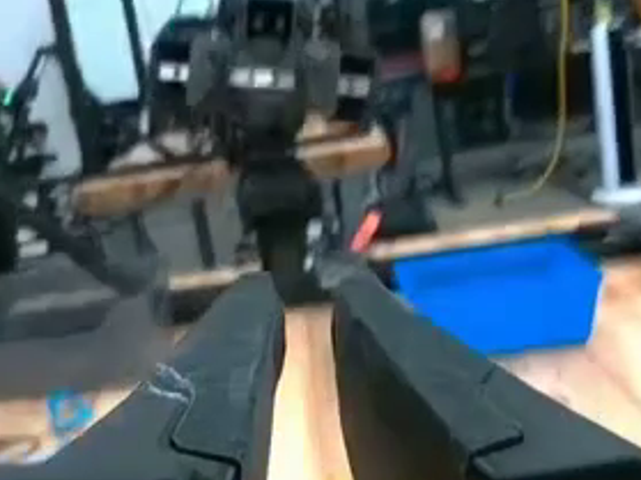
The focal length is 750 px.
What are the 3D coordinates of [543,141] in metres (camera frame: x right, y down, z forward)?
(1.157, -0.526, 4.022)

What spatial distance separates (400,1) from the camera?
4284 millimetres

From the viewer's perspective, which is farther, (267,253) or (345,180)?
(345,180)

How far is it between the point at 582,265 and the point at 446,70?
3.385m

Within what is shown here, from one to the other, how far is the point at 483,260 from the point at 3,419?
1.457ft

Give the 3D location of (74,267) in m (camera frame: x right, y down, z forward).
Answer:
(-0.259, 0.029, 0.768)

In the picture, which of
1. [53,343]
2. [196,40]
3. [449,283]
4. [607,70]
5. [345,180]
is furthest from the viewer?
[607,70]

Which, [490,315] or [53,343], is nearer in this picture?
[490,315]

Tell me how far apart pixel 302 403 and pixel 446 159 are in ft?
11.914

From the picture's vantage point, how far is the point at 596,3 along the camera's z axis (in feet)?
12.422

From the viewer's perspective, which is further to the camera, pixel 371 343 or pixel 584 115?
pixel 584 115

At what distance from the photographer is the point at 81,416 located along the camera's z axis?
606 millimetres

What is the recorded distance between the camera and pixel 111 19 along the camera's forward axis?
327.7cm

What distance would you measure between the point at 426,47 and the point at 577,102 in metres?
0.841

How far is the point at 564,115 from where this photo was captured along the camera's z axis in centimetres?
397.7

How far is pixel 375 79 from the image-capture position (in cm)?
60.3

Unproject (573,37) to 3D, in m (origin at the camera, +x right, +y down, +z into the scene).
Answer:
(1.279, -1.036, 3.876)

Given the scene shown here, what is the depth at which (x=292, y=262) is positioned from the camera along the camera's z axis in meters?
0.769

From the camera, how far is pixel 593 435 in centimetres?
6.7

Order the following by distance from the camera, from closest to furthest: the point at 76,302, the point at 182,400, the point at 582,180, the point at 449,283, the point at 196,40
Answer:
the point at 182,400, the point at 196,40, the point at 449,283, the point at 76,302, the point at 582,180

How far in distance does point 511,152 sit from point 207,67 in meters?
3.829

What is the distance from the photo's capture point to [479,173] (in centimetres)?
425.4

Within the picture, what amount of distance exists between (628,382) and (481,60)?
11.555 feet
